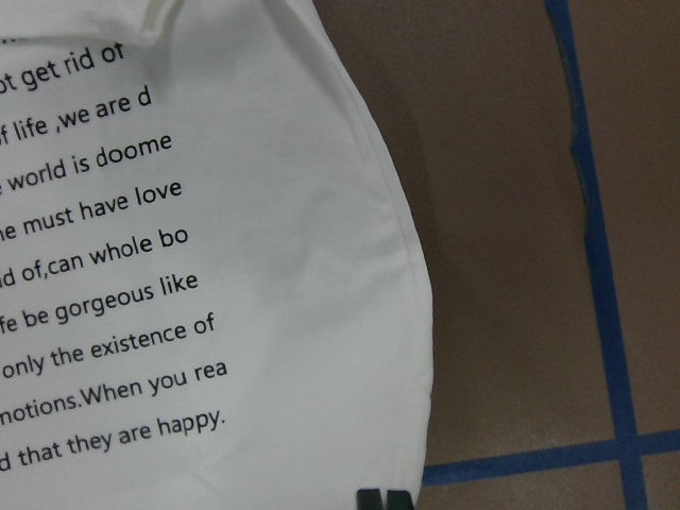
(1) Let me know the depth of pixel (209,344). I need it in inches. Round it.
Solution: Roughly 9 inches.
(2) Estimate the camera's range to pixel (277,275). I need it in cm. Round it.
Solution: It's about 22 centimetres away.
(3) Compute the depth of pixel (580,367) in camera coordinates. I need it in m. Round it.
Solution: I'd say 0.23 metres.
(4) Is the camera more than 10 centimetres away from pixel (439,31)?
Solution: Yes
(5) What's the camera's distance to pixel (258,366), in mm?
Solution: 222 millimetres or so.
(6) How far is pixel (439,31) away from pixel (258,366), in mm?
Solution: I get 174 millimetres.
